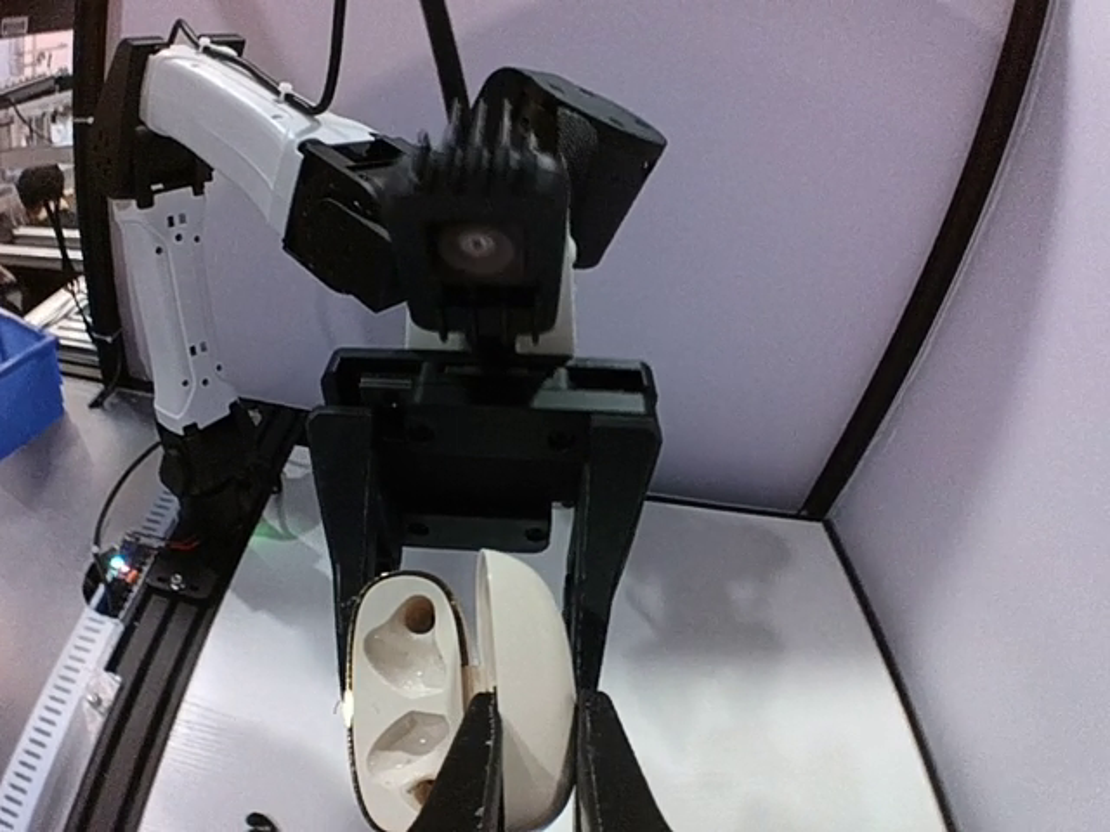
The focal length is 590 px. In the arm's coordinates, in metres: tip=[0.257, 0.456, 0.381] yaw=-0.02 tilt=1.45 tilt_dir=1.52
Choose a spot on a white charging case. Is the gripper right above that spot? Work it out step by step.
White charging case: at (413, 668)
Spot straight below the gripper: (542, 718)
Gap right in the image ≈ -0.023 m
Gap up in the image ≈ 0.012 m
Image right, in the arm's axes = (cos(yaw), sin(yaw)) = (cos(-0.02), sin(-0.02)) = (1.000, -0.020)
Image up, in the arm's axes = (-sin(yaw), cos(yaw)) = (0.020, 1.000)
Move = gap right · image right + gap up · image up = -0.023 · (1.000, -0.020) + 0.012 · (0.020, 1.000) = (-0.023, 0.012) m
New position = tip + move = (0.257, 0.456) + (-0.023, 0.012) = (0.234, 0.468) m
Length of the move = √((-0.023)² + 0.012²) = 0.026 m
Lined up (within 0.02 m)? 0.026 ≥ 0.02, so no
